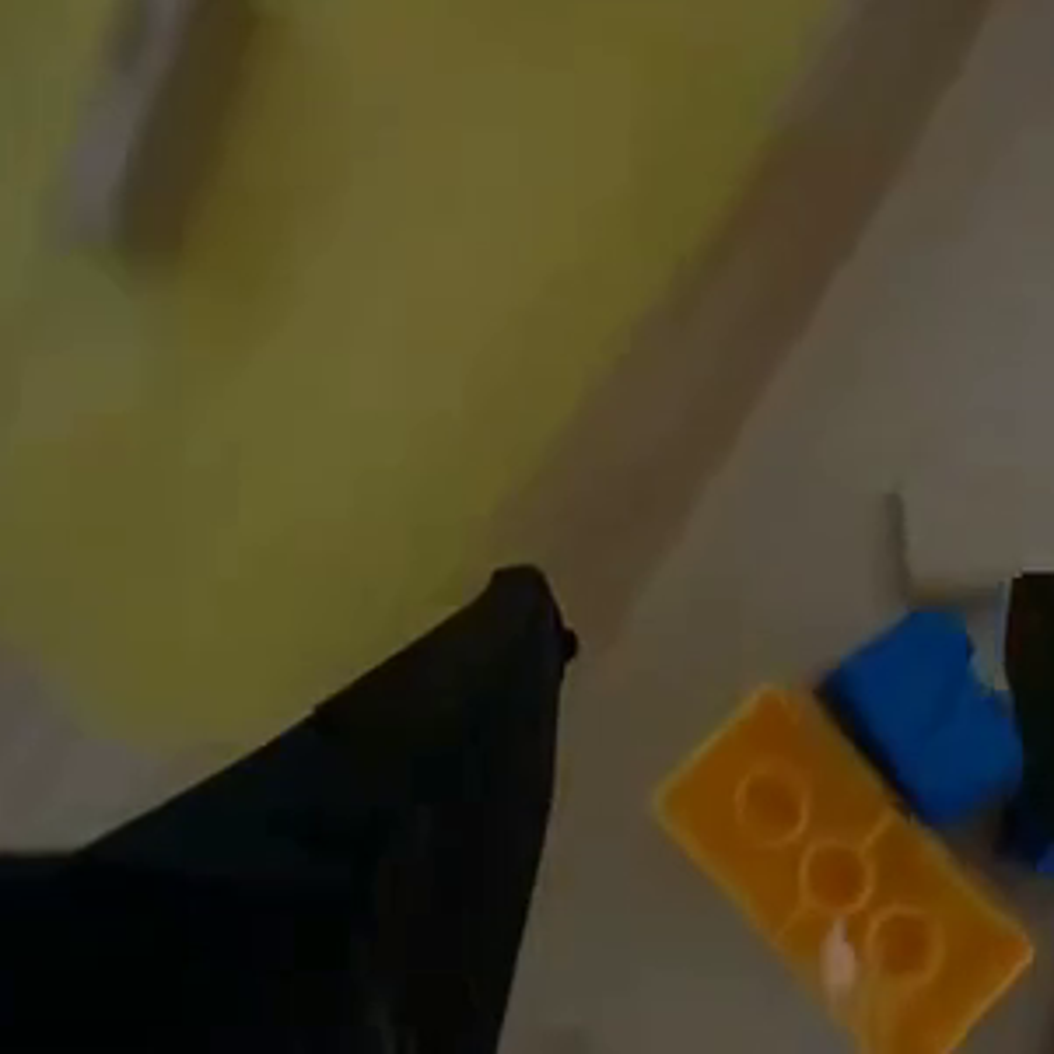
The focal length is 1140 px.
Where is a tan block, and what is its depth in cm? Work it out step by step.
Position in the image: (141, 92)
Endpoints: (103, 66), (228, 110)
Apparent size = sqrt((228 - 103)^2 + (110 - 66)^2) = 133 px
Actual size ≈ 2.8 cm
Depth = focal length * actual size / apparent size = 1140 * 2.8 / 133 = 24.0 cm
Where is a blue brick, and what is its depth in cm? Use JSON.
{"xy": [929, 712], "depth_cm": 19.4}
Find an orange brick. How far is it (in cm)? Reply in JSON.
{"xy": [845, 866], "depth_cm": 19.4}
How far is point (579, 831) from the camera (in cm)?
21.9
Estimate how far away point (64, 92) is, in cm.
26.3
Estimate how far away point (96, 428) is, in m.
0.241
